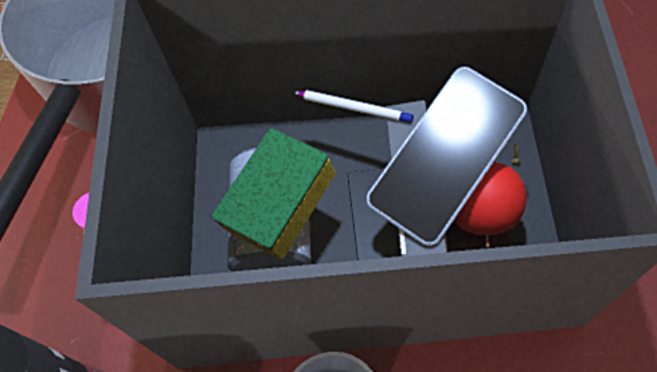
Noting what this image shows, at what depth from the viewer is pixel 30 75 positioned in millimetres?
644

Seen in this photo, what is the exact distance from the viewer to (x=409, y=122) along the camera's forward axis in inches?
23.02

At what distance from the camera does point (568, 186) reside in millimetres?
579

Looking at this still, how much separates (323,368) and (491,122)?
24.7 centimetres

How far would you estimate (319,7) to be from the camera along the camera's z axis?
54.8 centimetres

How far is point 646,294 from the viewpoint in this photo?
1.956 feet

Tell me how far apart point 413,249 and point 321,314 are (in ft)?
0.336

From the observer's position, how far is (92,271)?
41.4cm

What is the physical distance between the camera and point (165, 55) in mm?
602

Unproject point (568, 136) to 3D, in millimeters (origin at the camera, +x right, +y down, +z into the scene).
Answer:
(223, -46, 568)

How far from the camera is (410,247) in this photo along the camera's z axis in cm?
53.6

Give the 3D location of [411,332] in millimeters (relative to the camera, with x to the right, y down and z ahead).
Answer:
(73, 127, 554)
